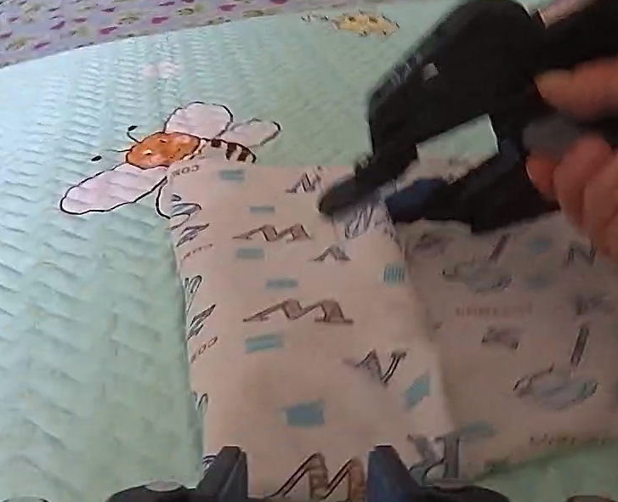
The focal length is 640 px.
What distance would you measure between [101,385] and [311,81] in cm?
39.8

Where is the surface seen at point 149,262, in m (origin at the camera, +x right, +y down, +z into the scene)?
(-0.094, 0.006, 0.363)

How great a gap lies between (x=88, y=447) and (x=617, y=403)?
0.229 m

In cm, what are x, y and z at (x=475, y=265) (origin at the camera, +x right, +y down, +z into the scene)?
(8.5, 0.7, 31.7)

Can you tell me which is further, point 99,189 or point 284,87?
point 284,87

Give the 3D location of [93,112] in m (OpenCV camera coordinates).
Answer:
(-0.206, -0.136, 0.575)

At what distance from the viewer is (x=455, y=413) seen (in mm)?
247

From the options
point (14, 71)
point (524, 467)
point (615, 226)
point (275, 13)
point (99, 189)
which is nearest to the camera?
point (615, 226)

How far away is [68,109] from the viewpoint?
591 millimetres

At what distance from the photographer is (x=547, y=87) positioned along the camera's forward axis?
0.748 ft

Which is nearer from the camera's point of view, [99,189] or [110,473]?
[110,473]

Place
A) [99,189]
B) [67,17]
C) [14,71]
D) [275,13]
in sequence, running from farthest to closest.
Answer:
[67,17] → [275,13] → [14,71] → [99,189]

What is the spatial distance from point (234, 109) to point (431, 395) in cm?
38.3

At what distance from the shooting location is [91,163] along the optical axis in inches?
18.89

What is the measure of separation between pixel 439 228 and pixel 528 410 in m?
0.129

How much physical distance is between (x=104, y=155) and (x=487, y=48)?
344 mm

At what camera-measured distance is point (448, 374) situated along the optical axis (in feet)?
0.860

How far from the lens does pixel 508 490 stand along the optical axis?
21.9 centimetres

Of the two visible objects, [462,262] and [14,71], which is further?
[14,71]

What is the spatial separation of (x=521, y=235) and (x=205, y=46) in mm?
513

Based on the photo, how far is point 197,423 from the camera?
0.851 ft

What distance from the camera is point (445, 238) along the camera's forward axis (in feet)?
1.112

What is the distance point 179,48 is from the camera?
2.385 ft
